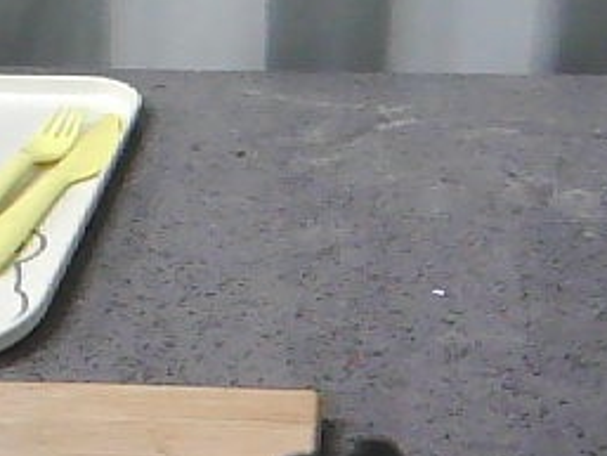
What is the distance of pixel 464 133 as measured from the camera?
635 mm

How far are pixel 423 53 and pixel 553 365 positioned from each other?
0.325 m

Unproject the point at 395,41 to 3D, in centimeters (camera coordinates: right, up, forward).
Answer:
(5.8, 11.8, 73.0)

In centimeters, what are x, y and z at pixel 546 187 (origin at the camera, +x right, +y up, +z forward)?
(12.2, 2.0, 57.8)

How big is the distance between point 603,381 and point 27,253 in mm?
253

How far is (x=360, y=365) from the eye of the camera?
1.483ft

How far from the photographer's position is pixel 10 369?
452 mm

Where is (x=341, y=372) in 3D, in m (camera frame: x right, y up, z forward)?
(0.015, -0.056, 0.448)

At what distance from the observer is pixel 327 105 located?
26.40 inches

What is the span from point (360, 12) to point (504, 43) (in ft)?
0.300

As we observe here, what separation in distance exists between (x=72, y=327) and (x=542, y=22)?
1.224ft

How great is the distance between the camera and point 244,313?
0.484 meters

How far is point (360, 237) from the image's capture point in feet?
1.761

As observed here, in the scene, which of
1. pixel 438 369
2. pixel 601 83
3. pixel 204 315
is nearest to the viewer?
pixel 438 369

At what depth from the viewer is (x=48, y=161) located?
0.592 meters

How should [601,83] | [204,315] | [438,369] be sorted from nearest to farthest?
[438,369] < [204,315] < [601,83]

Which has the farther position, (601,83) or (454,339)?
(601,83)

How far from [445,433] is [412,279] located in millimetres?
103

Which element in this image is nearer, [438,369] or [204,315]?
[438,369]

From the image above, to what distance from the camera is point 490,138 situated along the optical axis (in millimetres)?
628

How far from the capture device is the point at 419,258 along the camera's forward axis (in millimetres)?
522
